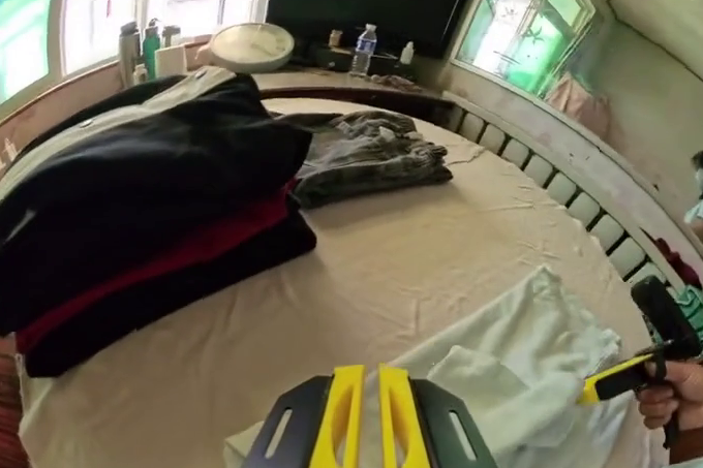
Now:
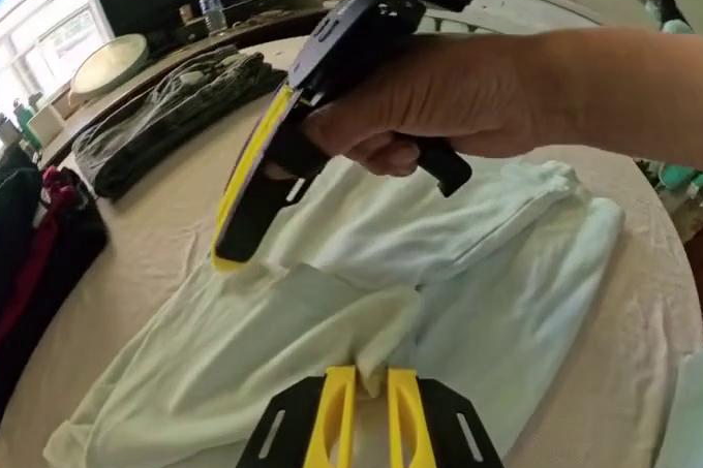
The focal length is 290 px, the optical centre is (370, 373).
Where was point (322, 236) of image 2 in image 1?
[509, 347]
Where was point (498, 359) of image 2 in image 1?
[585, 448]
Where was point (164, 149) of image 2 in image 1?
[362, 191]
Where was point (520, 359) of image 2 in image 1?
[593, 450]
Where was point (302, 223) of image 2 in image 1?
[498, 333]
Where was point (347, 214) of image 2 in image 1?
[521, 337]
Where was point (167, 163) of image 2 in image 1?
[362, 206]
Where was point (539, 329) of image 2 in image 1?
[600, 436]
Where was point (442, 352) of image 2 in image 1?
[566, 439]
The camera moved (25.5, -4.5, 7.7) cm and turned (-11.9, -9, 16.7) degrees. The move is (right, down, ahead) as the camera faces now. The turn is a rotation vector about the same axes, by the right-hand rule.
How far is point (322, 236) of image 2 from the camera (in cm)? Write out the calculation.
In image 1: (509, 347)
Lens distortion: too large to triangulate
Depth ≈ 23.7 cm
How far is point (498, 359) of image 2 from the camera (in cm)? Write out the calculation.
In image 1: (585, 448)
Lens distortion: too large to triangulate
Depth ≈ 20.4 cm
